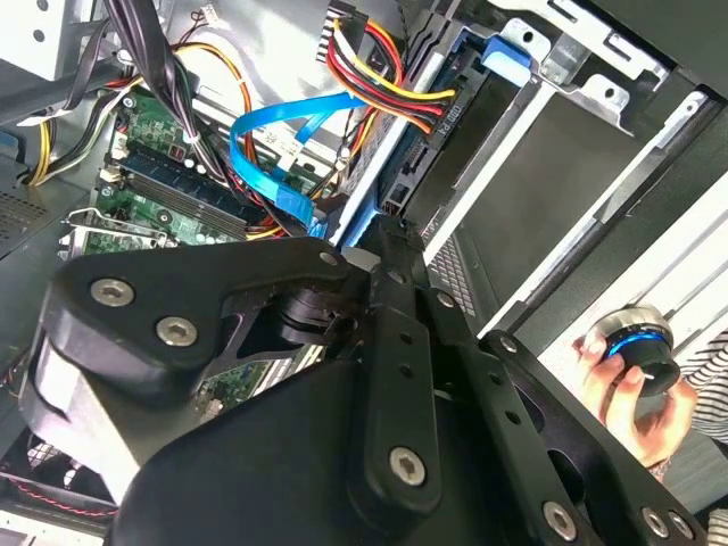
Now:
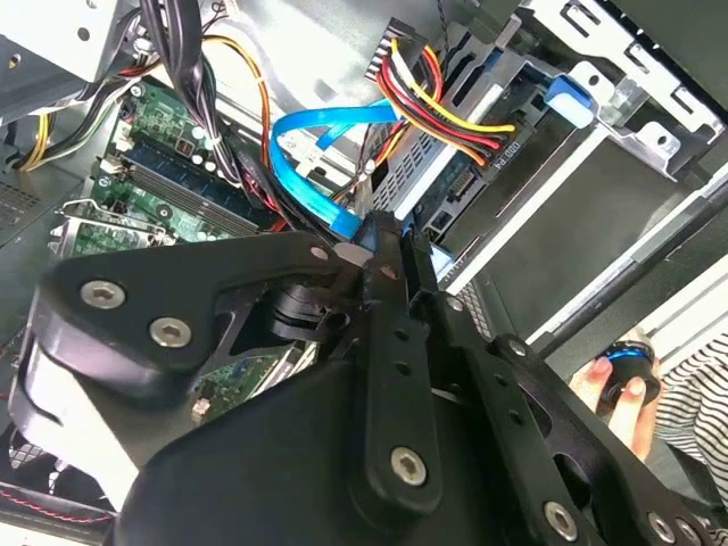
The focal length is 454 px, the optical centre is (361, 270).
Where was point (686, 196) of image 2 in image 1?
[641, 148]
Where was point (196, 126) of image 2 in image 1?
[183, 130]
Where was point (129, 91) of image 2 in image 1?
[121, 103]
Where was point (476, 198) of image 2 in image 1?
[430, 168]
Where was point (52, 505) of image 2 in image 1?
[67, 499]
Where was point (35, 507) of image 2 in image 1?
[51, 501]
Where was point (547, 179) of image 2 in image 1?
[500, 143]
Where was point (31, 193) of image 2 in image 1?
[39, 205]
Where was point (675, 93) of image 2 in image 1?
[608, 41]
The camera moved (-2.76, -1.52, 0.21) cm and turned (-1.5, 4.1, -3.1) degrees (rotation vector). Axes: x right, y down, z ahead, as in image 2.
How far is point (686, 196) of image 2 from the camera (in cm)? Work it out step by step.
Match in image 1: (641, 148)
Lens distortion: small
With the camera's turn undone = (641, 148) rotated by (1.5, -4.1, 3.1) degrees = (606, 154)
Parallax in x = 606 - 686 = -80 px
Pixels from centre = 606 - 361 = 245 px
Depth = (focal length * move right - pixels from centre * move ahead) / parallax = (454 * (-2.76) - 245 * 0.21) / (-80) = (-1253.04 - 51.45) / (-80) = -1304.49 / (-80) = 16.3 cm
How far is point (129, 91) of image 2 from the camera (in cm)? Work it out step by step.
Match in image 1: (121, 103)
Lens distortion: small
With the camera's turn undone = (121, 103) rotated by (1.5, -4.1, 3.1) degrees = (85, 68)
Parallax in x = 85 - 129 = -44 px
Pixels from centre = 85 - 361 = -276 px
Depth = (focal length * move right - pixels from centre * move ahead) / parallax = (454 * (-2.76) - (-276) * 0.21) / (-44) = (-1253.04 - (-57.96)) / (-44) = -1195.08 / (-44) = 27.2 cm
